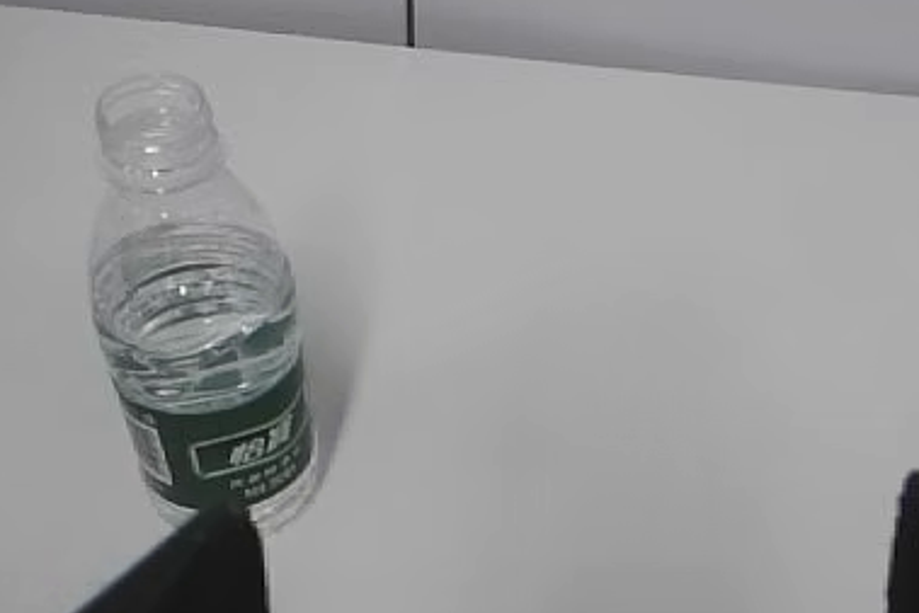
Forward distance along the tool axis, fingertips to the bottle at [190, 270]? about 8.6 inches
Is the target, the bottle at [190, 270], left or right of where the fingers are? left
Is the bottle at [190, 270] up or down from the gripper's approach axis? down
